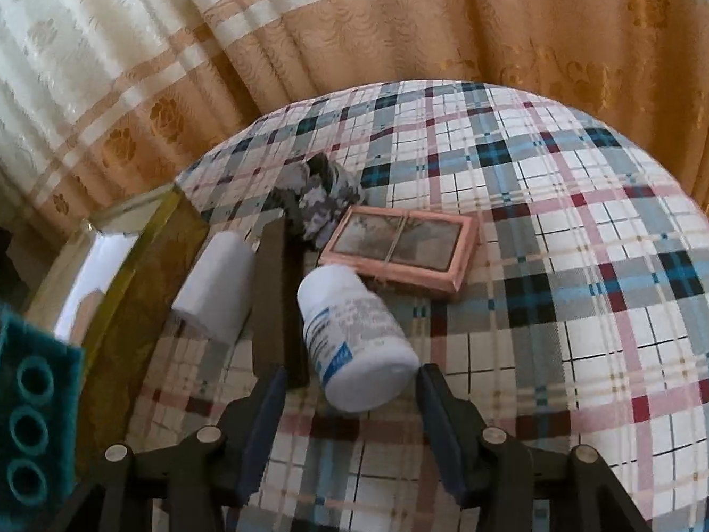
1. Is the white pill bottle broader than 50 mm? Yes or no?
No.
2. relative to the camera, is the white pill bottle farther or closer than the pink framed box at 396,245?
Closer.
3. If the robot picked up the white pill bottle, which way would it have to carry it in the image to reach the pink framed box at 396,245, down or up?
Up.
